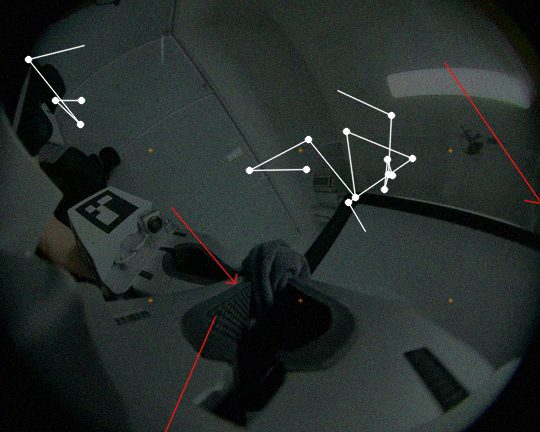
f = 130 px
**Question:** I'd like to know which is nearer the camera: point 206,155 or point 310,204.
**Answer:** point 206,155

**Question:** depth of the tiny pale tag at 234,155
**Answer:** 126 cm

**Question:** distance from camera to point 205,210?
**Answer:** 121 cm

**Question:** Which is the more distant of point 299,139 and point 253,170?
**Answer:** point 299,139

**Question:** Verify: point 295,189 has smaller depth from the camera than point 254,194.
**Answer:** no

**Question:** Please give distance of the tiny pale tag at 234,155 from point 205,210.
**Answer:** 65 cm

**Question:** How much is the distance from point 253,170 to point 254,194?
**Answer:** 27 cm

